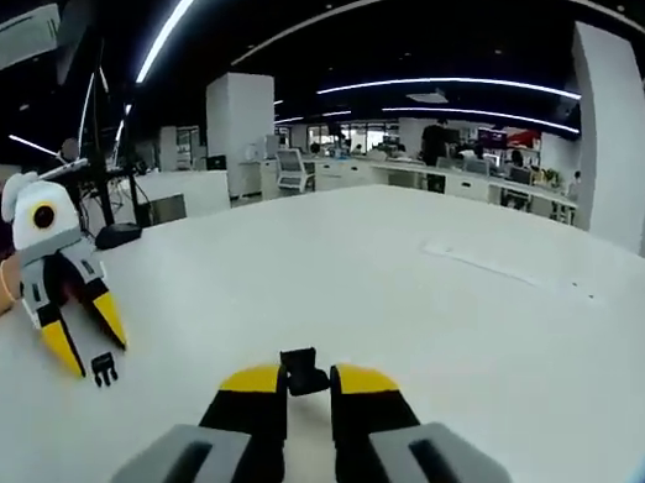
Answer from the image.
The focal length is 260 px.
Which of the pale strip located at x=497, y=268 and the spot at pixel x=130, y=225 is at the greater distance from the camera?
the spot at pixel x=130, y=225
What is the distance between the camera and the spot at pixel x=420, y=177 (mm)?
2701 mm
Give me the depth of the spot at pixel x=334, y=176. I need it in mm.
2916 mm
